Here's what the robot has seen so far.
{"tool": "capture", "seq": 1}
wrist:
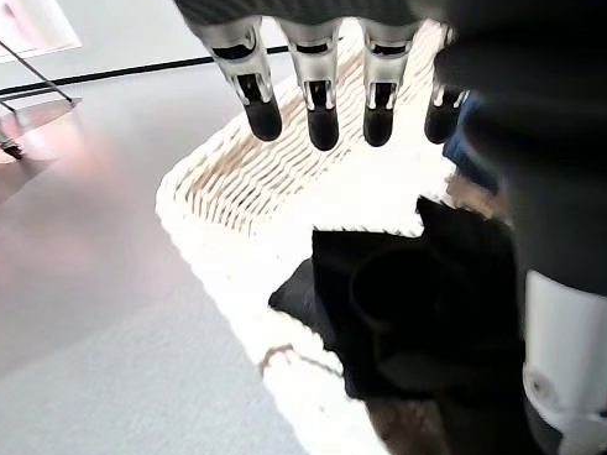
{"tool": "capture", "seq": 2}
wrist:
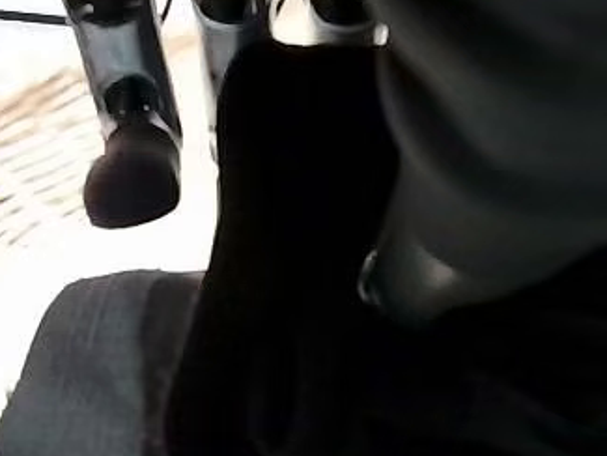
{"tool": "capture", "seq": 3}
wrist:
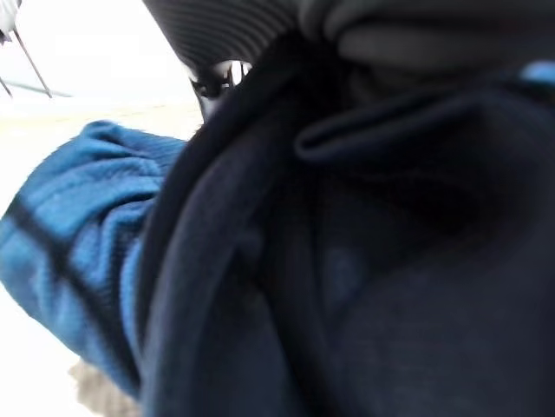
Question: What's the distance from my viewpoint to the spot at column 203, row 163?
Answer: 5.8 cm

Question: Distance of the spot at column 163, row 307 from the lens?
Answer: 5.0 cm

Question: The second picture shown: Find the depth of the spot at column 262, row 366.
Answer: 11.4 cm

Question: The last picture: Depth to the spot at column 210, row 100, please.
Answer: 10.1 cm

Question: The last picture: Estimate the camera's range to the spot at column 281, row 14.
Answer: 6.6 cm

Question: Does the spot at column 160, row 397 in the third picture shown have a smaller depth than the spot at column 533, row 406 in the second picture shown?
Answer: yes

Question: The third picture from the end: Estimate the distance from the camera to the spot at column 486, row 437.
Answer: 11.5 cm

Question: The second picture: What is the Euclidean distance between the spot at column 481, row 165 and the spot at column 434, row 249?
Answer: 2.0 cm

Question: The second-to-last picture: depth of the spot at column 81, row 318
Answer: 19.1 cm

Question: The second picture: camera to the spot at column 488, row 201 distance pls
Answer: 7.3 cm

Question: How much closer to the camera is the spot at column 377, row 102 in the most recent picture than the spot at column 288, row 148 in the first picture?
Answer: 25.2 cm

